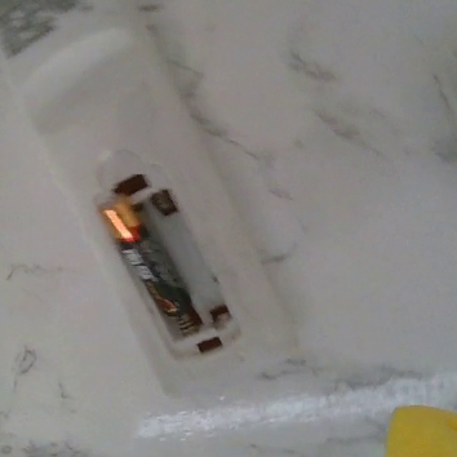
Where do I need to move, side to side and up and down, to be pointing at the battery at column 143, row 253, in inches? 0.3 inches left / 0.0 inches up
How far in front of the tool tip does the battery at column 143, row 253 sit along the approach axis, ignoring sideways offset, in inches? Approx. 2.8 inches
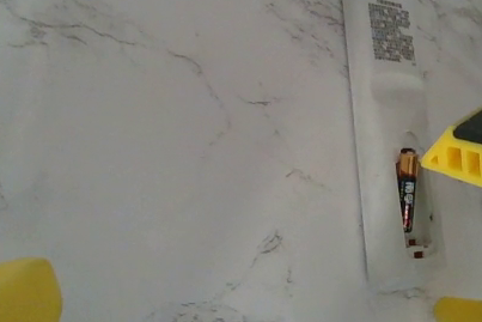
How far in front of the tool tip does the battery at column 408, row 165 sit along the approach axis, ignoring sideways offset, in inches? Approx. 5.8 inches
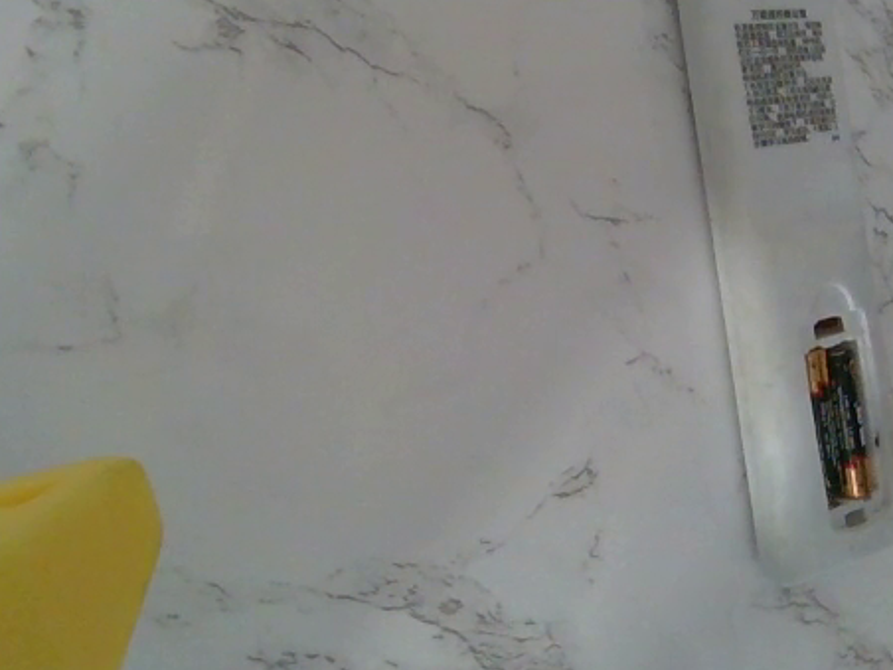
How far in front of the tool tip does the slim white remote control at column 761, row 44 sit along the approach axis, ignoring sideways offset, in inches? Approx. 5.9 inches
